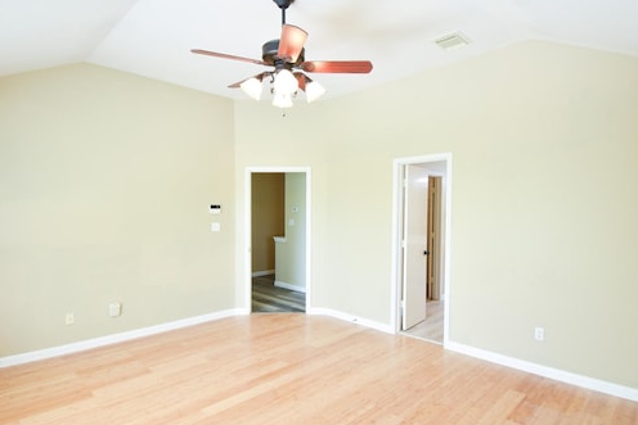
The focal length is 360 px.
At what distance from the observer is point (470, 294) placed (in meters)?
3.75

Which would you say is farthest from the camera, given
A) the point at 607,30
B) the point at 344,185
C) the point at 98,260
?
the point at 344,185

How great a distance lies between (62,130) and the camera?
3.73 meters

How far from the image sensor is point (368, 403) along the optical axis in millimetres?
2799

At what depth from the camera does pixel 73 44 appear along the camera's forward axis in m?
3.20

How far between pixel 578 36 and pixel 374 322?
358 cm

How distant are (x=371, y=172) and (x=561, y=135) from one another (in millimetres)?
2086

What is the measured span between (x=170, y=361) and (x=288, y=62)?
9.99 feet

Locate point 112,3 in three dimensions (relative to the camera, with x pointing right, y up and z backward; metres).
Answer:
(-1.44, 1.46, -2.58)

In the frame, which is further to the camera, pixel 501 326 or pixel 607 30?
pixel 501 326

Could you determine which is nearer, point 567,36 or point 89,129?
point 567,36

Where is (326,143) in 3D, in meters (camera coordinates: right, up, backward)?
(0.10, 0.97, -5.11)

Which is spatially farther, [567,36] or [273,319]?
[273,319]

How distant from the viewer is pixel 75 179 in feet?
12.5

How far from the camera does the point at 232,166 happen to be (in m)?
5.12

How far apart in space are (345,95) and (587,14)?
2866mm

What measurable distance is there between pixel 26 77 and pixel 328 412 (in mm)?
4116

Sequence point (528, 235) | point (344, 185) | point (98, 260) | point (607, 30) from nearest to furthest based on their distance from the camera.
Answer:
point (607, 30) → point (528, 235) → point (98, 260) → point (344, 185)

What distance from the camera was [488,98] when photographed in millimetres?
3610

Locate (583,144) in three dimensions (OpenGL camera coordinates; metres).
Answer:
(2.24, 0.57, -3.06)

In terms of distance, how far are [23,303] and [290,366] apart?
8.72ft

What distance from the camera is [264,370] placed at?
3.40 meters

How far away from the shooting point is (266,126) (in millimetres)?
5124
